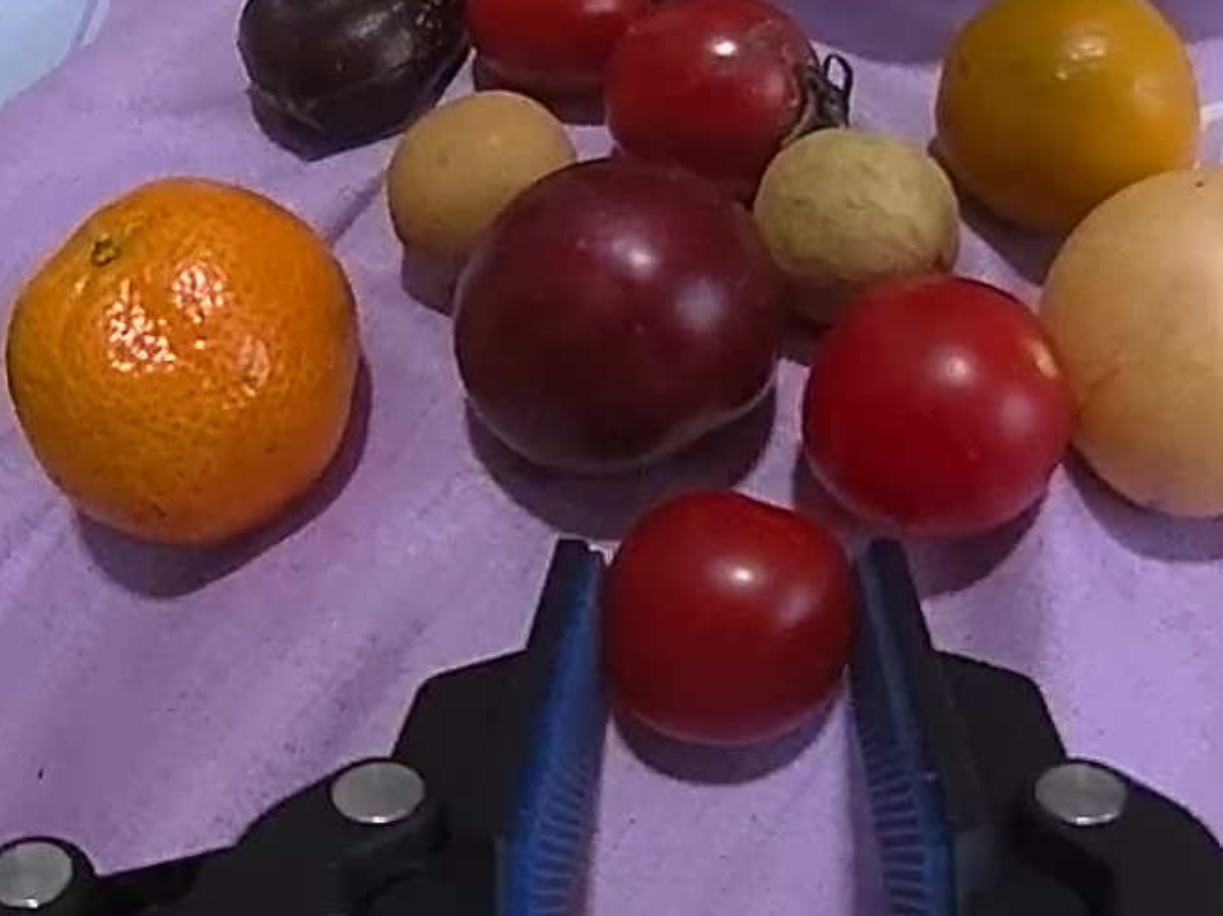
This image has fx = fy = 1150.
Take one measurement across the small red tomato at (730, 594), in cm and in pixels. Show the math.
Real size ≈ 2.7 cm
Edge pixels: (730, 492), (730, 746)
Size in pixels = 746 - 492 = 254 px
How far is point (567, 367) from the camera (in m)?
0.127
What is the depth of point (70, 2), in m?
0.244
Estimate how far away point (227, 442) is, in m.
0.125
